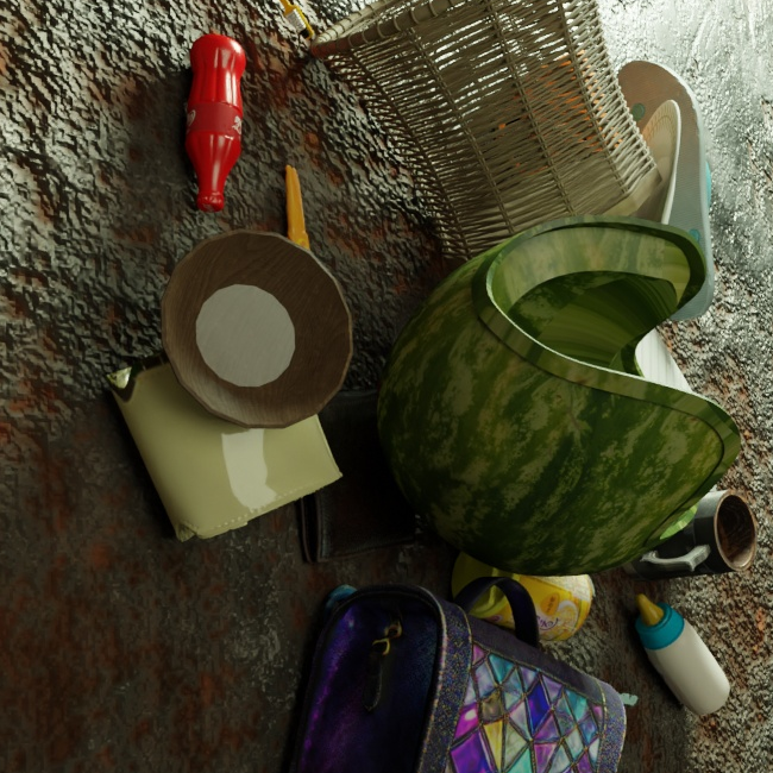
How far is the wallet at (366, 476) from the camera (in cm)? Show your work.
Edge pixels: (356, 390), (356, 554)
Real size ≈ 11.8 cm
Apparent size = 554 − 390 = 164 px
Focal length ≈ 1090 px
Depth = focal length × real size ÷ apparent size = 1090 × 11.8 ÷ 164 = 78.4 cm
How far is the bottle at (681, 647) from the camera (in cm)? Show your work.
Edge pixels: (636, 594), (717, 711)
Real size ≈ 13.3 cm
Apparent size = √((717 − 636)² + (711 − 594)²) = 142 px
Depth = focal length × real size ÷ apparent size = 1090 × 13.3 ÷ 142 = 102.1 cm
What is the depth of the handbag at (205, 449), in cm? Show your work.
Edge pixels: (154, 359), (232, 530)
Real size ≈ 11.8 cm
Apparent size = √((232 − 154)² + (530 − 359)²) = 188 px
Depth = focal length × real size ÷ apparent size = 1090 × 11.8 ÷ 188 = 68.4 cm
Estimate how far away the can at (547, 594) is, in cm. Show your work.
Edge pixels: (450, 587), (589, 612)
Real size ≈ 11.3 cm
Apparent size = √((589 − 450)² + (612 − 587)²) = 141 px
Depth = focal length × real size ÷ apparent size = 1090 × 11.3 ÷ 141 = 87.4 cm
